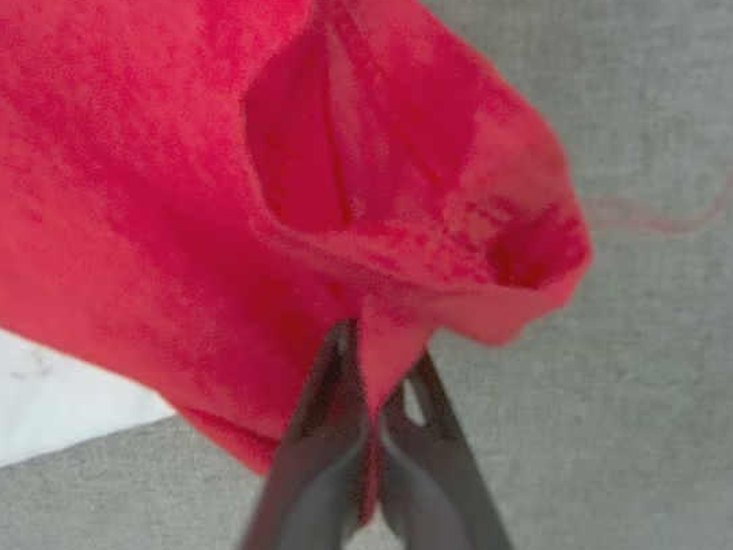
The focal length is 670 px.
[request] Guess how far the point at (181, 497) is from the lens.
a) 488 mm
b) 287 mm
c) 169 mm
d) 100 mm
[reply] c)
[request] Let me know whether the point at (705, 325) is farther from the camera than 97 mm.
a) Yes
b) No
[reply] a)
[request] Now find how far the point at (729, 406) is from the point at (16, 288).
a) 253 mm
b) 161 mm
c) 103 mm
[reply] b)
